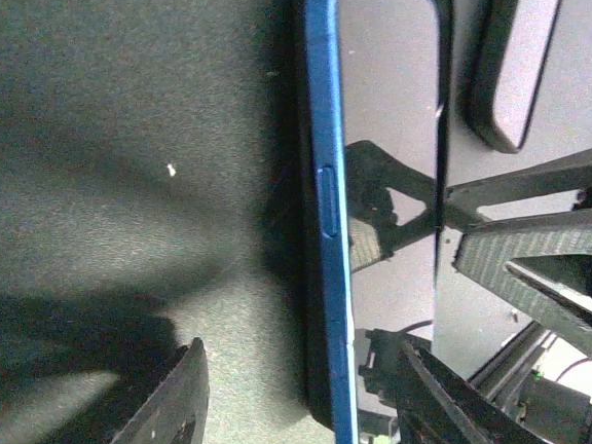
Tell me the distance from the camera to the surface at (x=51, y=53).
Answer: about 6.5 cm
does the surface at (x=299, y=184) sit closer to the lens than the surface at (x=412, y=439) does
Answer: nope
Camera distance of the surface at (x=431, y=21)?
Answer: about 12.6 cm
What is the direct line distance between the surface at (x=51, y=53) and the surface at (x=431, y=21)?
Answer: about 10.8 cm
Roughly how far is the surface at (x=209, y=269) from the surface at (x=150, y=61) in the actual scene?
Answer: about 4.7 cm
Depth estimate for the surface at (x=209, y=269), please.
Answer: about 9.7 cm
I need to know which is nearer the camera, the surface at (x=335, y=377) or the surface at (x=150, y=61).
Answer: the surface at (x=150, y=61)
